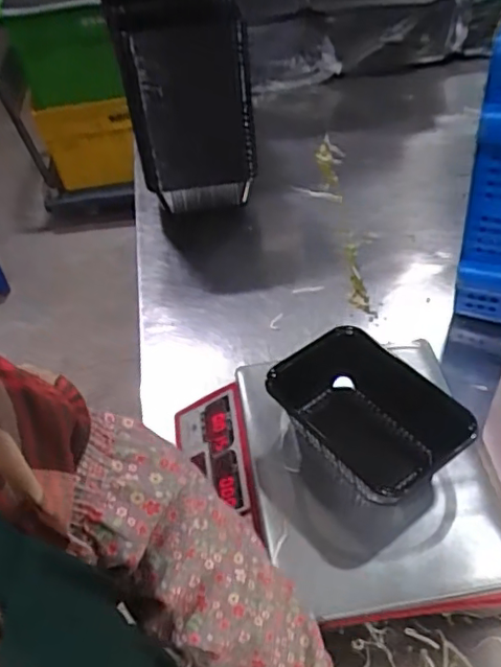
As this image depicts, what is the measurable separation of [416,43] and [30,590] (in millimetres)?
1399

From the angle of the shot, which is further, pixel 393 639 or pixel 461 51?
pixel 461 51

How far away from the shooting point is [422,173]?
3.736ft

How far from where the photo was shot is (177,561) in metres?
0.39

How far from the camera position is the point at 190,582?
403 mm

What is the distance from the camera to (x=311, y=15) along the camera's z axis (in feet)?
4.14

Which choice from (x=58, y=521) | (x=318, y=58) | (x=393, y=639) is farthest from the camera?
(x=318, y=58)

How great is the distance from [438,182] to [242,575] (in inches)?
33.90

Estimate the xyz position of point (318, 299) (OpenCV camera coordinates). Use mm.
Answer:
(101, -46, 934)

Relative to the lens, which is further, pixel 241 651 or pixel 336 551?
pixel 336 551

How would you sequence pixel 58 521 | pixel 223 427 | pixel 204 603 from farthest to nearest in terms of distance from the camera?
pixel 223 427 > pixel 204 603 > pixel 58 521

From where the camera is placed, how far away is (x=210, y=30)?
92.0 cm

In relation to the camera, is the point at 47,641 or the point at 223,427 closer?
the point at 47,641

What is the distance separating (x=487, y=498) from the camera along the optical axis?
572 millimetres

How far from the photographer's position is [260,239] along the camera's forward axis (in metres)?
1.06

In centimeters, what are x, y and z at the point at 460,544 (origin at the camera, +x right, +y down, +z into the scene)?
(19.3, 19.4, 54.5)

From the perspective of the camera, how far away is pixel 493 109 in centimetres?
68.2

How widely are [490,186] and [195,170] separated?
481 mm

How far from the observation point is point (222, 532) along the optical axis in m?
0.42

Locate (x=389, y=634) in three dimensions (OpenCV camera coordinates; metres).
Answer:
(0.138, 0.299, 0.579)

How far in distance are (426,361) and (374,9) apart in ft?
3.10

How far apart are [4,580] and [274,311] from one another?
0.68 meters

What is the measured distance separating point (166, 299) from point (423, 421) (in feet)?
1.55
